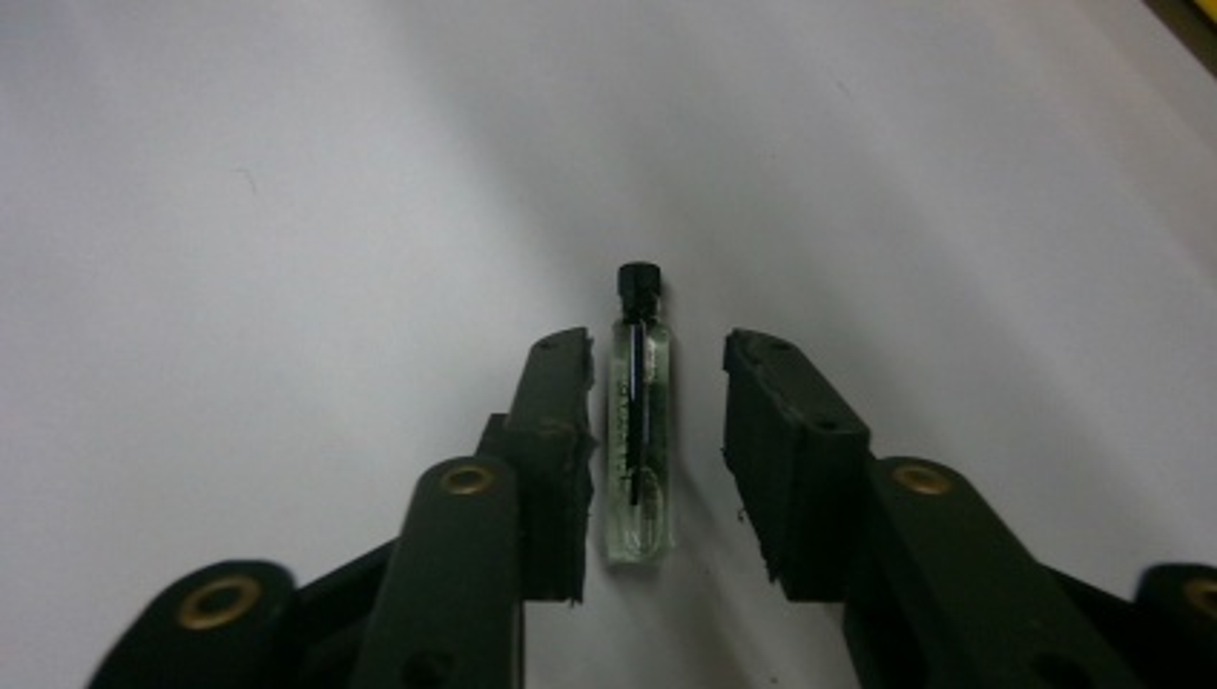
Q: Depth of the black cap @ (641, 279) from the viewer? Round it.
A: The depth is 11 cm.
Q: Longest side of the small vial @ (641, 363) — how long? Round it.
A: 5 cm.
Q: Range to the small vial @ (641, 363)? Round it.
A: It's 11 cm away.
